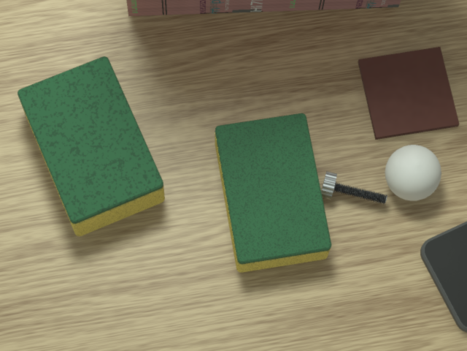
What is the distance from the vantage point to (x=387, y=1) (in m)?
0.94

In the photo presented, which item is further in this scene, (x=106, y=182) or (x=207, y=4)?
(x=207, y=4)

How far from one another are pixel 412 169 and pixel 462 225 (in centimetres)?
5.9

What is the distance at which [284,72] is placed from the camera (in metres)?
0.93

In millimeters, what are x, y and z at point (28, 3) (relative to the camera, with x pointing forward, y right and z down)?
(940, -156, -130)

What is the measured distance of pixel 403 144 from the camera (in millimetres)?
913

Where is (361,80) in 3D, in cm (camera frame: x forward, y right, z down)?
(92.8, 9.6, -7.1)

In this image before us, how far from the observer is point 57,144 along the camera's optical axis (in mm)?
864

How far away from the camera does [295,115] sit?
884mm

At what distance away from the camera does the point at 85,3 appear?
0.94 meters

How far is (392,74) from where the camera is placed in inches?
36.39

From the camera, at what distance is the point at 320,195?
86.7 cm

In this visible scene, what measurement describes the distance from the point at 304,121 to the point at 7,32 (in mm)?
236

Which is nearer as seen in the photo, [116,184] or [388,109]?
[116,184]

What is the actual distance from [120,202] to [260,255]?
0.10 metres

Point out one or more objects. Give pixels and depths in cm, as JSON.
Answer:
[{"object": "tile", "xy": [408, 93], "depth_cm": 92.0}, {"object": "sponge", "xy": [271, 192], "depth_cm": 86.6}]

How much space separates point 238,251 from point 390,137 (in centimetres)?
15.1

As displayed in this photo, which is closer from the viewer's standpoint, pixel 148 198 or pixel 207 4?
pixel 148 198
